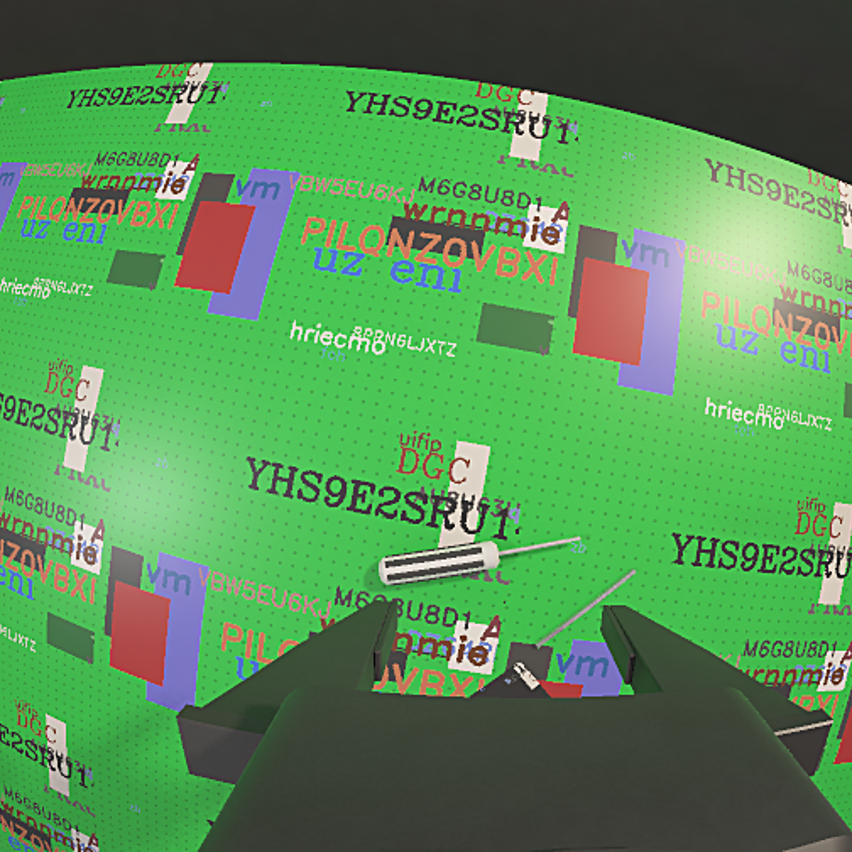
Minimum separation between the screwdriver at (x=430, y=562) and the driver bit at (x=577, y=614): 1.6 inches
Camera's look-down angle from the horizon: 84 deg
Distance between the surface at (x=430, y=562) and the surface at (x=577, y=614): 4.2 inches
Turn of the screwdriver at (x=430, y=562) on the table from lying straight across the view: 9 deg
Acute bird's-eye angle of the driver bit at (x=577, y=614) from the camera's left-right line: 36 deg
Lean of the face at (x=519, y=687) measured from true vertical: 90 deg
